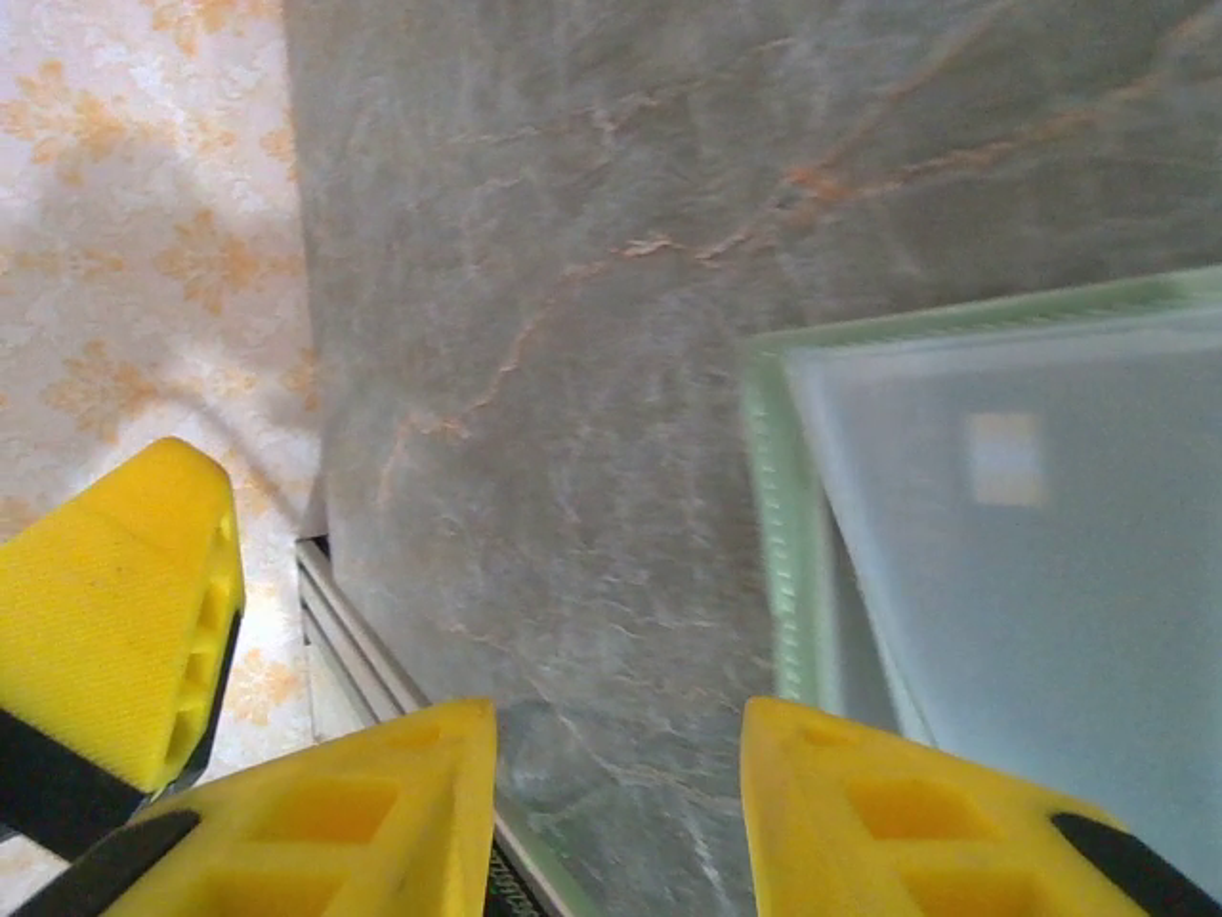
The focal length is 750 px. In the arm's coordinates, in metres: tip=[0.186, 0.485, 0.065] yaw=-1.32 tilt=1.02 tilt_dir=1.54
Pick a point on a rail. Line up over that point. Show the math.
Rail: at (375, 650)
Going straight down, the gripper lands at: (861, 642)
Gap right in the image ≈ -0.279 m
Gap up in the image ≈ -0.118 m
Image right, in the arm's axes = (cos(yaw), sin(yaw)) = (cos(-1.32), sin(-1.32)) = (0.248, -0.969)
Image up, in the arm's axes = (-sin(yaw), cos(yaw)) = (0.969, 0.248)
Move = gap right × image right + gap up × image up = -0.279 × (0.248, -0.969) + (-0.118) × (0.969, 0.248) = (-0.184, 0.241) m
New position = tip + move = (0.186, 0.485) + (-0.184, 0.241) = (0.002, 0.726) m
Distance to move = √((-0.184)² + 0.241²) = 0.303 m
Lined up already (within 0.02 m)? 0.303 ≥ 0.02, so no
